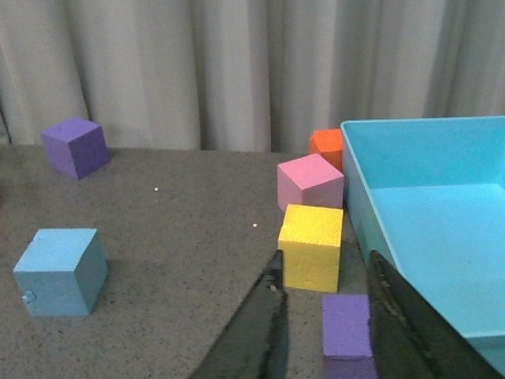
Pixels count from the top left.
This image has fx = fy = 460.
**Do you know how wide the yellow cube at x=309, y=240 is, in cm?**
Best guess: 5.6 cm.

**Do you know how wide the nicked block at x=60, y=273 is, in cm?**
Best guess: 8.7 cm.

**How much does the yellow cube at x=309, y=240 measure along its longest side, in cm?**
close to 8.1 cm

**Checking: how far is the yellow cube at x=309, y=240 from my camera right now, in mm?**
Estimated at 429 mm.

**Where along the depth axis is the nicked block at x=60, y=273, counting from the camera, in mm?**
The depth is 399 mm.

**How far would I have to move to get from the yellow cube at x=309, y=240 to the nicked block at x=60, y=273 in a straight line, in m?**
About 0.224 m, straight-line.

